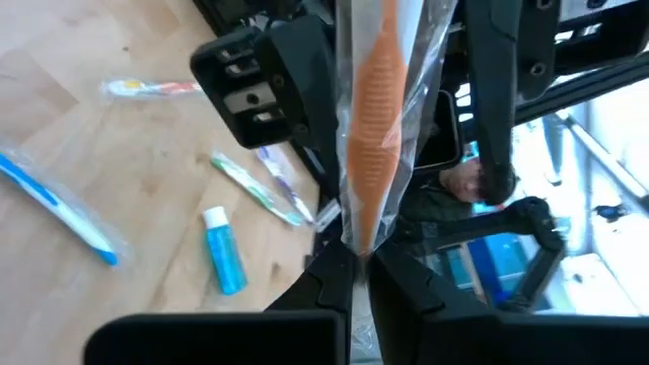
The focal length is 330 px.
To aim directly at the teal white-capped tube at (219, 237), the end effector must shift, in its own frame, down.
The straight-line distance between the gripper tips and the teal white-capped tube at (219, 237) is 263 mm.
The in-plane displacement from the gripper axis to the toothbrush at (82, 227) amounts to 184 mm left and 52 mm down.
